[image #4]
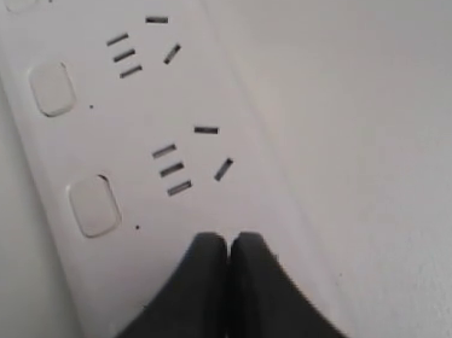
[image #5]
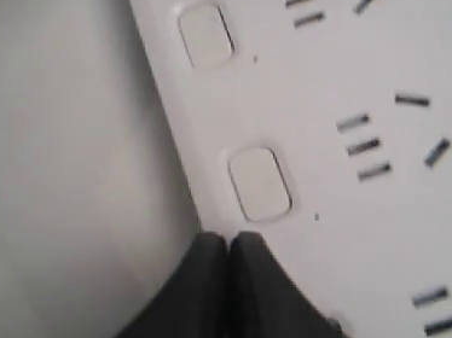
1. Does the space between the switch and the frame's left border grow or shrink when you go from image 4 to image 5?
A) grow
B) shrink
A)
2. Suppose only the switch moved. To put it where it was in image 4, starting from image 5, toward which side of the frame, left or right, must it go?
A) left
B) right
A)
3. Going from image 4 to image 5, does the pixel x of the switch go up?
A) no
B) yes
B)
